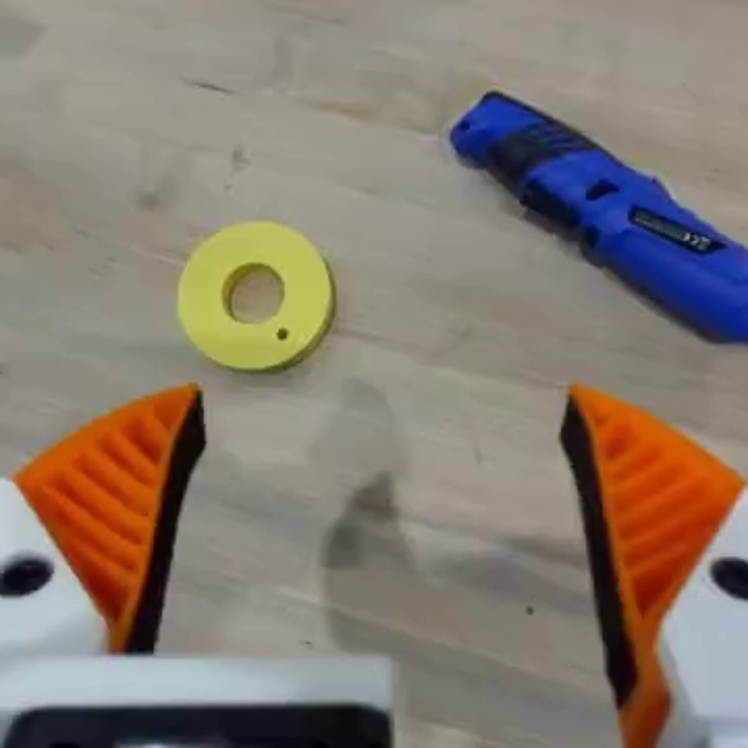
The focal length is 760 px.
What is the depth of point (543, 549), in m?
0.410
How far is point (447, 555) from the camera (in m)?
0.413
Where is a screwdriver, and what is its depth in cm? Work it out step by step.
Position in the image: (620, 215)
Edge pixels: (610, 268), (665, 190)
Apparent size = √((665 − 610)² + (268 − 190)²) = 95 px
True size ≈ 5.0 cm
Depth = focal length × true size ÷ apparent size = 760 × 5.0 ÷ 95 = 40.0 cm
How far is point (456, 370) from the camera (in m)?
0.434
